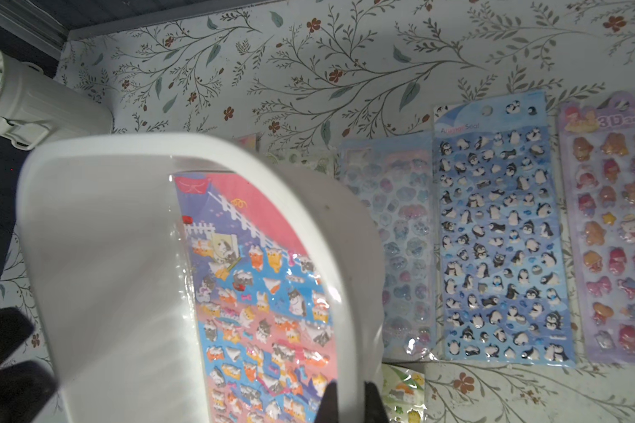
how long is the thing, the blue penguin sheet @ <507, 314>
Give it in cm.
21.8

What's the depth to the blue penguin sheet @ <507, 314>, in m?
0.237

